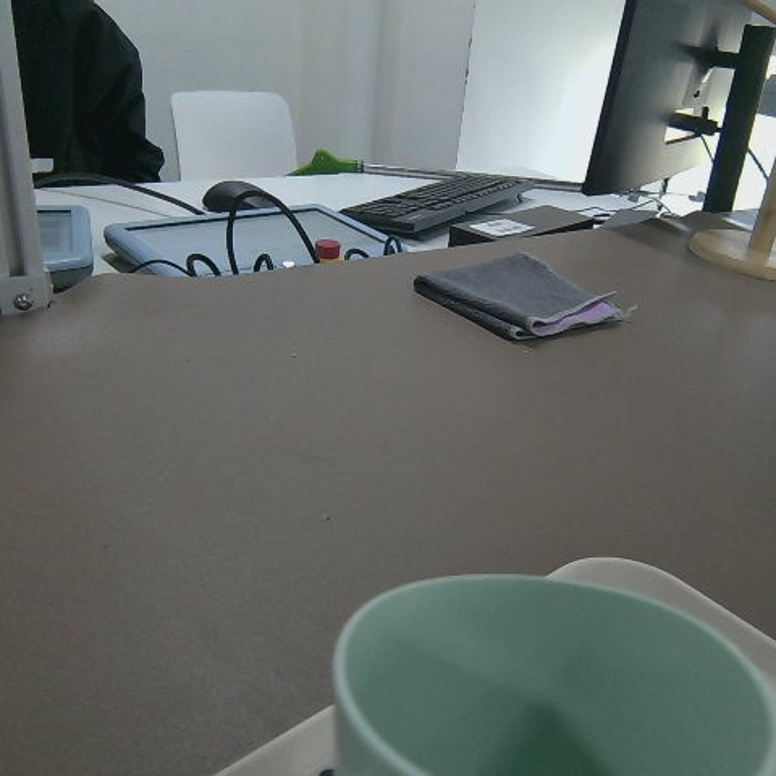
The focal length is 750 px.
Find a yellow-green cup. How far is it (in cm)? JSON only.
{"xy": [469, 674], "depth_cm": 15.8}
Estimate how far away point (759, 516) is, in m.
0.369
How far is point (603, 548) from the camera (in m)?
0.330
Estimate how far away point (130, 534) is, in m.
0.299
